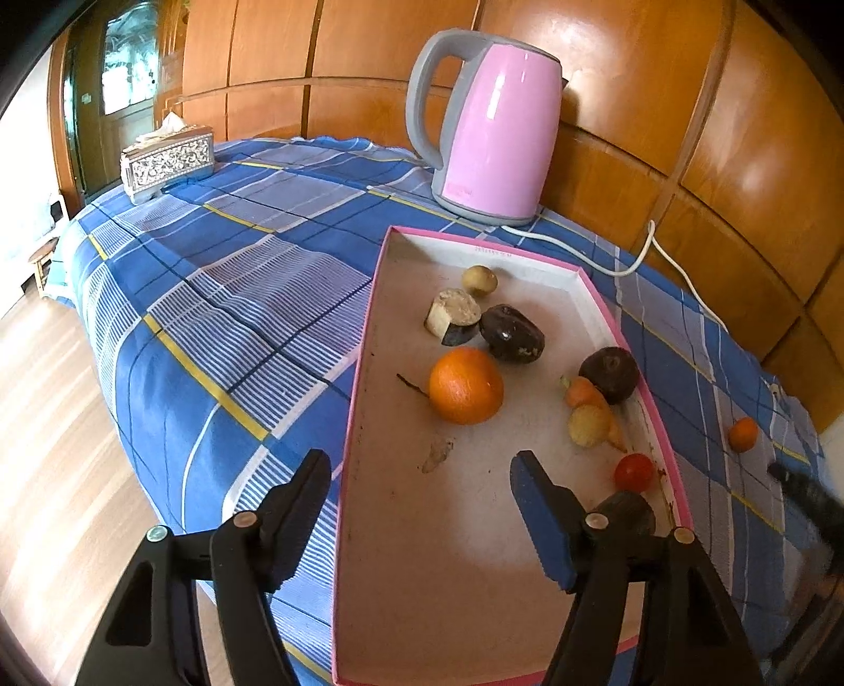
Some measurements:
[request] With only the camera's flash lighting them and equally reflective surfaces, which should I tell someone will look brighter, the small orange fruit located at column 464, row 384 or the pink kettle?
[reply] the small orange fruit
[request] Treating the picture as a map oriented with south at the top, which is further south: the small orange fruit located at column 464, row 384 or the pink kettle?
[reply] the pink kettle
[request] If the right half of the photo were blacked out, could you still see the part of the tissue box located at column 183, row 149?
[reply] yes
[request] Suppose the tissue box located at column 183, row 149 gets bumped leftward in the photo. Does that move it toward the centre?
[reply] no
